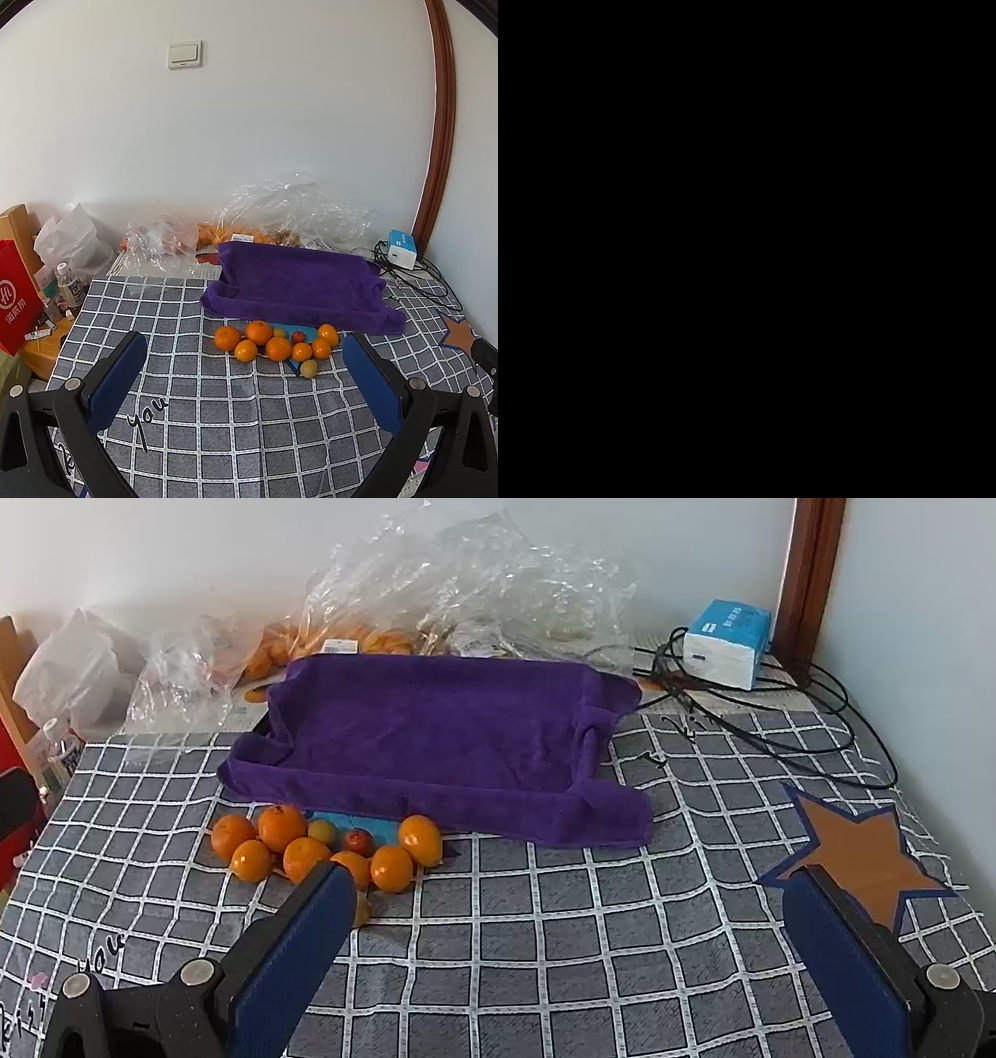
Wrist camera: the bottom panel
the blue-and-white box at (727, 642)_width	10 centimeters.
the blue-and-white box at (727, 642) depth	56 centimeters.
